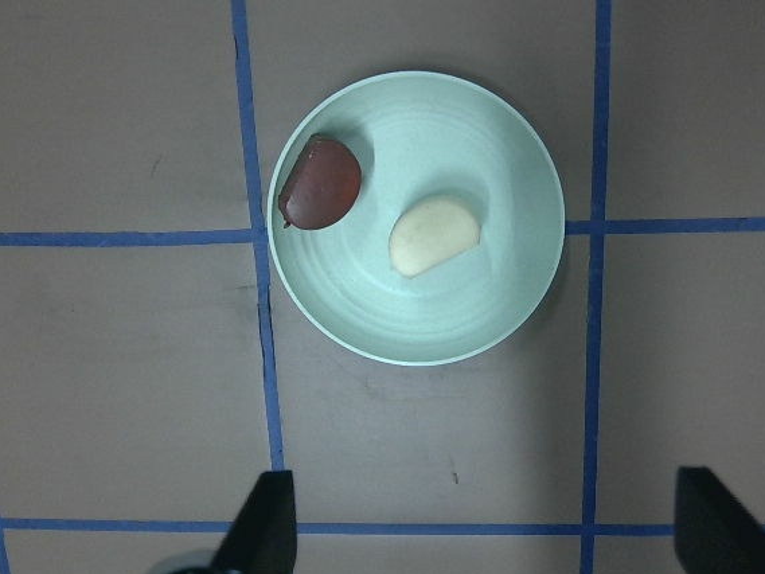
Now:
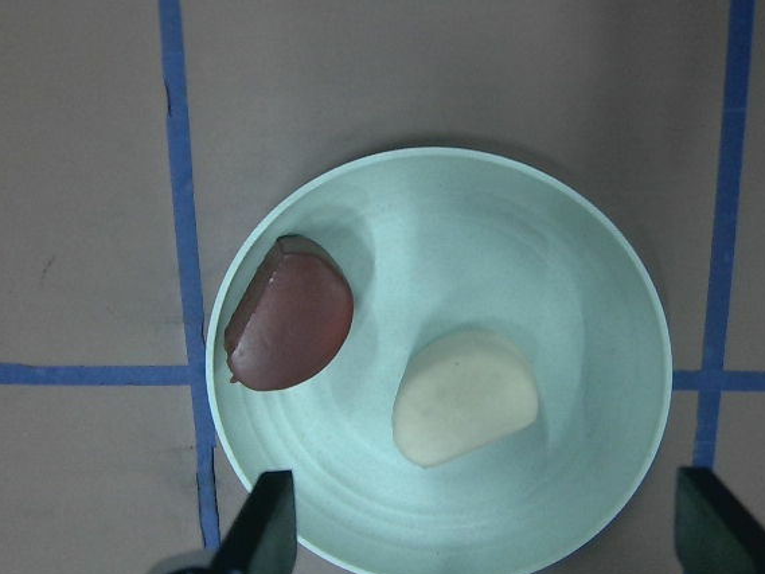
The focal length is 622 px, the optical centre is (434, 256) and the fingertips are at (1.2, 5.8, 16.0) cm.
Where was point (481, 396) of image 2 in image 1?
[443, 227]
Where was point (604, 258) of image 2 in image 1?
[521, 143]
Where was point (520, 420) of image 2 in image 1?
[469, 243]
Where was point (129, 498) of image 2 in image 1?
[212, 323]
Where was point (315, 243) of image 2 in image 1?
[335, 139]
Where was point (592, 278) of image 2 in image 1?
[514, 158]
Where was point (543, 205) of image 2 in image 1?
[481, 109]
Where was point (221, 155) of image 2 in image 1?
[271, 84]
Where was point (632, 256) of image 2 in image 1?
[536, 138]
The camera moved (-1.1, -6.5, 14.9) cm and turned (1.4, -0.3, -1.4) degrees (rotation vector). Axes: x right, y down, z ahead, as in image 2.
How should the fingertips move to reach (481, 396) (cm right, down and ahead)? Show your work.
Same point in image 1: (443, 227)
Lens distortion: small
Without the rotation = (443, 227) rotated by (-1.4, 0.3, 1.4) degrees = (447, 242)
Disparity in y = 242 - 396 = -154 px
Pixels from centre = 242 - 256 = -14 px
Depth = (focal length · move down - pixels from centre · move ahead) / disparity = (622 · (-6.5) - (-14) · 14.9) / (-154) = (-4043 - (-208.6)) / (-154) = -3834.4 / (-154) = 24.9 cm
Right of the camera = (x - centre x) · depth / focal length = (481 - 434) · 24.9 / 622 = 1.9 cm
Down from the camera = (y - centre y) · depth / focal length = (396 - 256) · 24.9 / 622 = 5.6 cm
From the fingertips = (right, down, depth) - fingertips = (1.9, 5.6, 24.9) - (1.2, 5.8, 16.0) = (0.7, -0.2, 8.9) cm
Between the fingers? no
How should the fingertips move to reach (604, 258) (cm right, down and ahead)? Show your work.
Same point in image 1: (521, 143)
Lens distortion: small
Without the rotation = (521, 143) rotated by (-1.4, 0.3, 1.4) degrees = (527, 161)
Disparity in y = 161 - 258 = -97 px
Pixels from centre = 161 - 256 = -95 px
Depth = (focal length · move down - pixels from centre · move ahead) / disparity = (622 · (-6.5) - (-95) · 14.9) / (-97) = (-4043 - (-1415.5)) / (-97) = -2627.5 / (-97) = 27.1 cm
Right of the camera = (x - centre x) · depth / focal length = (604 - 434) · 27.1 / 622 = 7.4 cm
Down from the camera = (y - centre y) · depth / focal length = (258 - 256) · 27.1 / 622 = 0.1 cm
From the fingertips = (right, down, depth) - fingertips = (7.4, 0.1, 27.1) - (1.2, 5.8, 16.0) = (6.2, -5.7, 11.1) cm
Between the fingers? no
